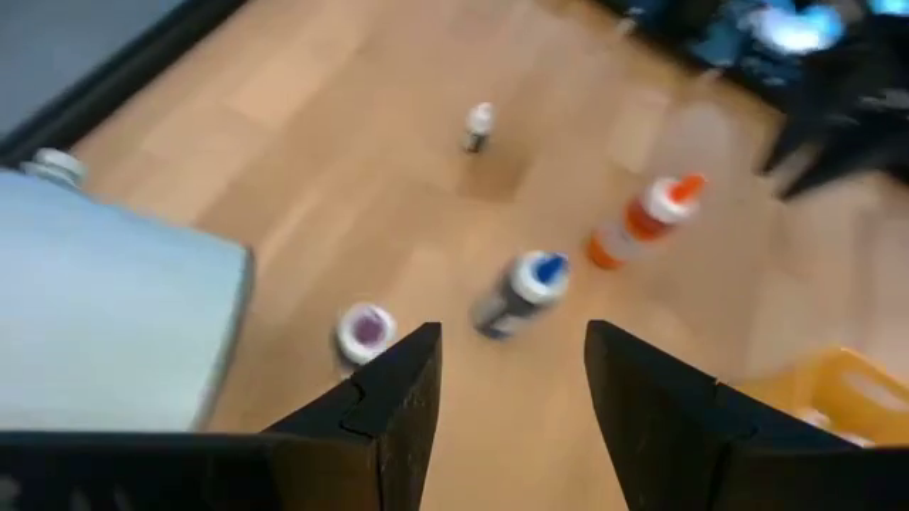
Would it be false to say the small white-capped bottle located at 480,114 is to the right of the orange bottle located at 661,207 from the camera's view?
Answer:
yes
Which way would a fan aimed from the orange bottle located at 661,207 at the small white-capped bottle located at 480,114 push the air, left or right as seen by the camera?
Answer:
left
If a scanner read this picture from top to bottom, which of the orange bottle located at 661,207 or the small white-capped bottle located at 480,114 would get scanned last?
Answer:
the orange bottle
